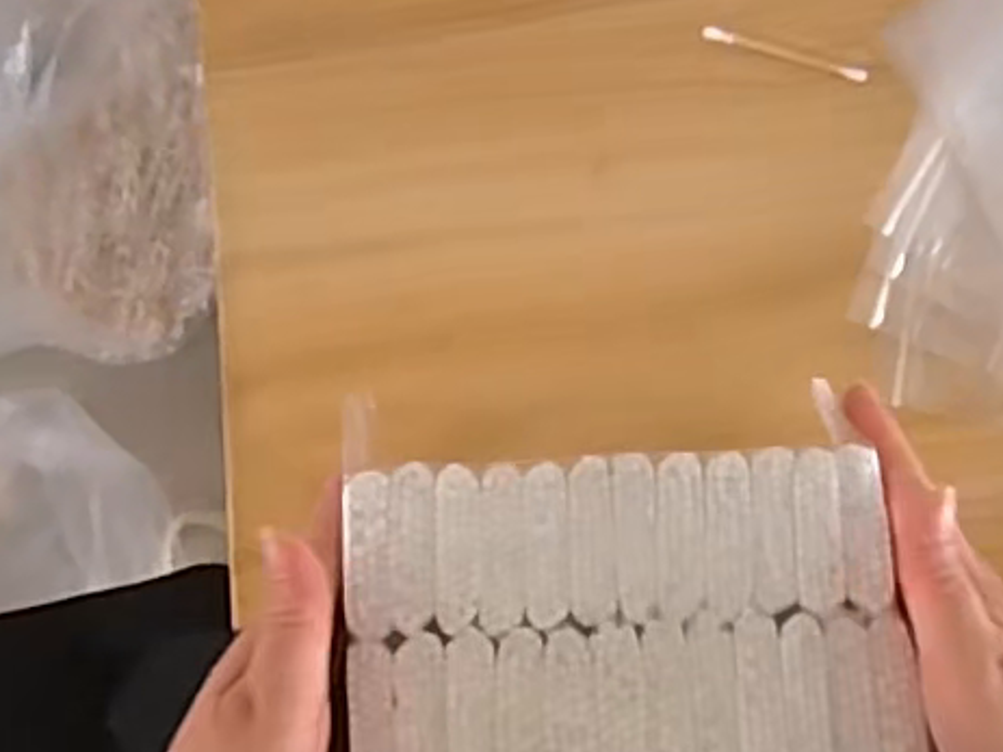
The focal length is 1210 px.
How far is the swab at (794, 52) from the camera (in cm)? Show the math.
Edges: (700, 31), (870, 78)
Actual span ~ 7.7 cm
Span in the image = sqrt((870 - 700)**2 + (78 - 31)**2) = 176 px
Depth = focal length * actual span / span in the image = 1210 * 7.7 / 176 = 52.9 cm
